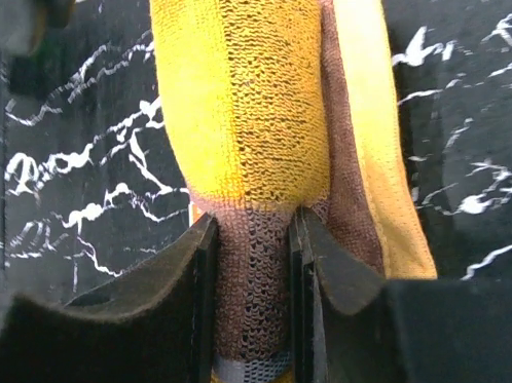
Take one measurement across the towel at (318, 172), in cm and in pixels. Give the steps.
True span ≈ 6.4 cm
Edges: (190, 193), (401, 159)
Span in the image = √((401 - 190)² + (193 - 159)²) = 214 px
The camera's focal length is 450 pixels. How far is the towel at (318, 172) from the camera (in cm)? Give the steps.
Depth = focal length × true span / span in the image = 450 × 6.4 / 214 = 13.5 cm
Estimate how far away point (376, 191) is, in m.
0.138
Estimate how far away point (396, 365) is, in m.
0.036
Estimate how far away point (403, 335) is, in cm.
3.4
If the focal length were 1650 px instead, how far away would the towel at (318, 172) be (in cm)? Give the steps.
Depth = focal length × true span / span in the image = 1650 × 6.4 / 214 = 49.3 cm
